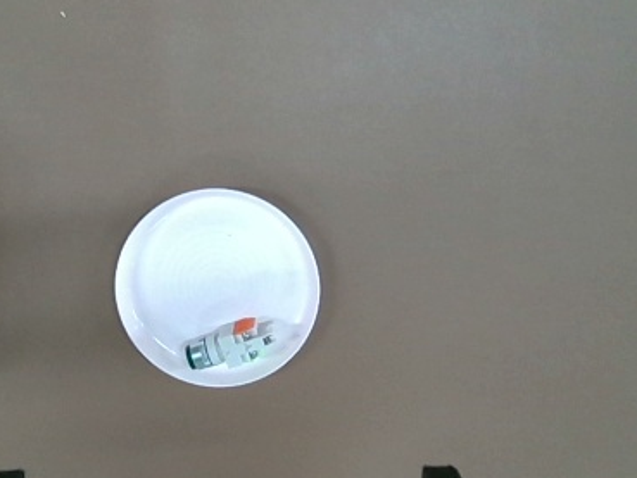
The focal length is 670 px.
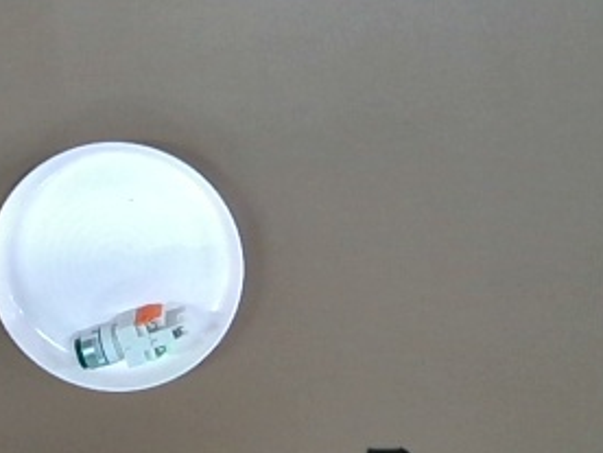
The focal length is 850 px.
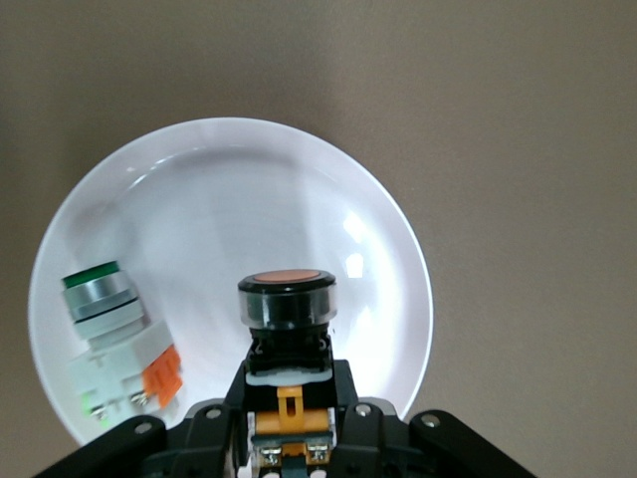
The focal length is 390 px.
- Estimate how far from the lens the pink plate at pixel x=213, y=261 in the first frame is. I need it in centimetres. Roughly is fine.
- The pink plate at pixel x=213, y=261 in the first frame sits about 61 centimetres away.
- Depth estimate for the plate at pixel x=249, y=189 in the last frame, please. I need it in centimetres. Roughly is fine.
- It's 19 centimetres away.
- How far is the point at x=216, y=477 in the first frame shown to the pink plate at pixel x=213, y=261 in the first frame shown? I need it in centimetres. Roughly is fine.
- Somewhere around 22 centimetres.
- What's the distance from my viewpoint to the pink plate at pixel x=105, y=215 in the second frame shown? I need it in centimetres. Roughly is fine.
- Looks like 61 centimetres.
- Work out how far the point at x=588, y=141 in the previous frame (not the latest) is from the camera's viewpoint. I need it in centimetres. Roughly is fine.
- Roughly 64 centimetres.
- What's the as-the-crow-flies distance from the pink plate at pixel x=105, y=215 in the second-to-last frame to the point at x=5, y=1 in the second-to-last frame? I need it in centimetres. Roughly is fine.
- About 17 centimetres apart.
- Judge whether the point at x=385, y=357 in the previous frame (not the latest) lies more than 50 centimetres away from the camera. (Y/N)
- Y
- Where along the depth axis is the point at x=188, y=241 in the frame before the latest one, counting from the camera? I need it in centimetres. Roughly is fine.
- That's 61 centimetres.
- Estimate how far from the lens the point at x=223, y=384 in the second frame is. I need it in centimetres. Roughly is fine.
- It's about 65 centimetres away.
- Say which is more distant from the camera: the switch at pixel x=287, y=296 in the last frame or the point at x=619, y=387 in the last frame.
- The point at x=619, y=387 in the last frame is more distant.
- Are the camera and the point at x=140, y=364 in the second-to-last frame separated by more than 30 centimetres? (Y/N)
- Y
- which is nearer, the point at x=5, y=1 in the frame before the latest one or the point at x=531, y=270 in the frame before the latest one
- The point at x=5, y=1 in the frame before the latest one, by the look of it.
